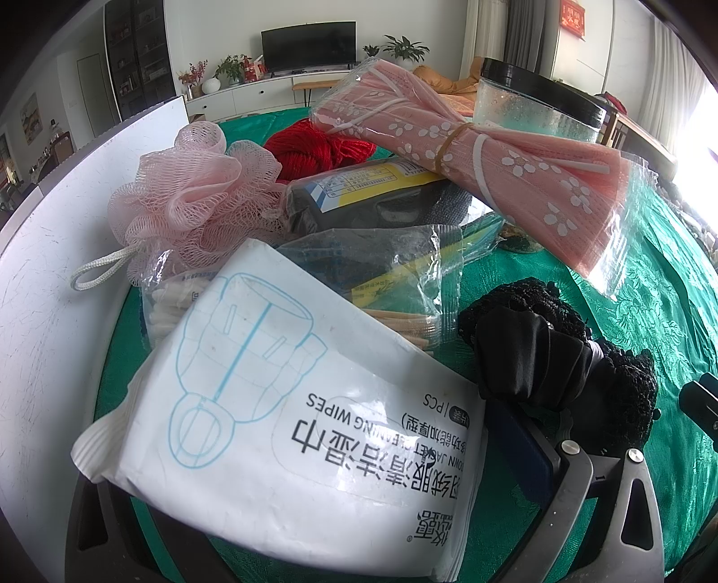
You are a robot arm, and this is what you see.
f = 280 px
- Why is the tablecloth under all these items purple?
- It's actually green.
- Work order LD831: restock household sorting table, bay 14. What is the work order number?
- LD831
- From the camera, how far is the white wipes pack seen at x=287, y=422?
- Somewhere near 5.4 centimetres.
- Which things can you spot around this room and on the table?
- Wipes pack, mesh pouf, red yarn, floral pink packet, black scrunchie-like bundle, black-lidded jar, TV, plants.
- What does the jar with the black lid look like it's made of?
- Clear plastic or glass.
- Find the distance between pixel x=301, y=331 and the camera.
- 6.4 centimetres from the camera.
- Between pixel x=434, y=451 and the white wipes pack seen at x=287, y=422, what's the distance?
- I'd say 4.2 centimetres.
